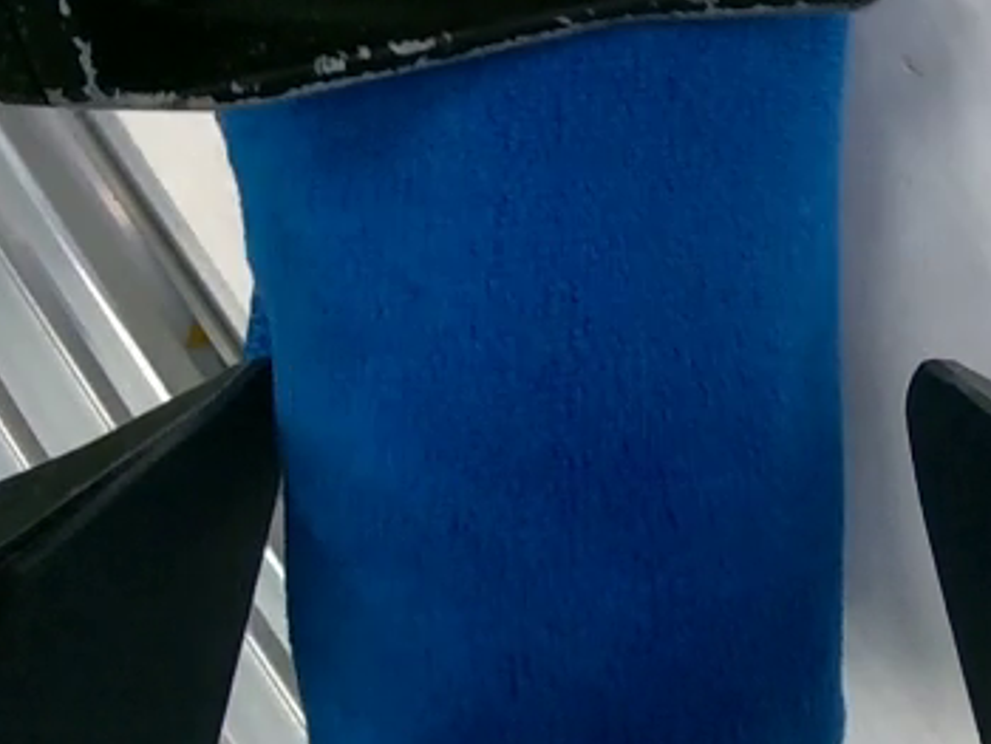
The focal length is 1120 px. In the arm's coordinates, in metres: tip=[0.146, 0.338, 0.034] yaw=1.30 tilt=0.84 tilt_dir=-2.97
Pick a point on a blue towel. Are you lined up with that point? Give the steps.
Blue towel: at (542, 264)
Where the gripper would land if lowered straight down: (595, 386)
Gap right in the image ≈ 0.011 m (measured in the arm's xy plane; from this camera angle, the point appears left of the landing spot)
Gap up in the image ≈ 0.021 m
Image right, in the arm's axes = (cos(yaw), sin(yaw)) = (cos(1.30), sin(1.30)) = (0.267, 0.964)
Image up, in the arm's axes = (-sin(yaw), cos(yaw)) = (-0.964, 0.267)
Move = gap right · image right + gap up · image up = 0.011 · (0.267, 0.964) + 0.021 · (-0.964, 0.267) = (-0.017, 0.016) m
Target = tip + move = (0.146, 0.338) + (-0.017, 0.016) = (0.129, 0.354) m
Length of the move = √((-0.017)² + 0.016²) = 0.023 m
Lined up (within 0.02 m)? 0.023 ≥ 0.02, so no
